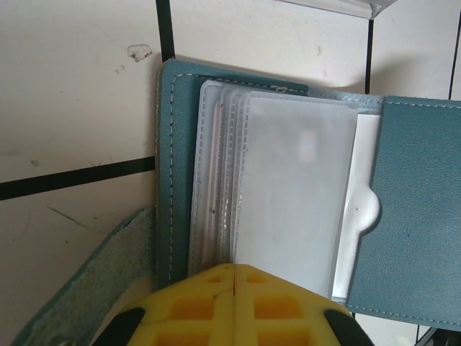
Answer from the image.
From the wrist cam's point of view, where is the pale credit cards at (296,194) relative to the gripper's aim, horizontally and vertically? right 2.1 cm, up 2.5 cm
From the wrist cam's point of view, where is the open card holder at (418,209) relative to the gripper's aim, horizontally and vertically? right 7.2 cm, up 1.1 cm
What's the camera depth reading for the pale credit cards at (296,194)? ~9.3 cm
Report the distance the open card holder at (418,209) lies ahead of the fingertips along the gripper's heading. ~2.4 cm
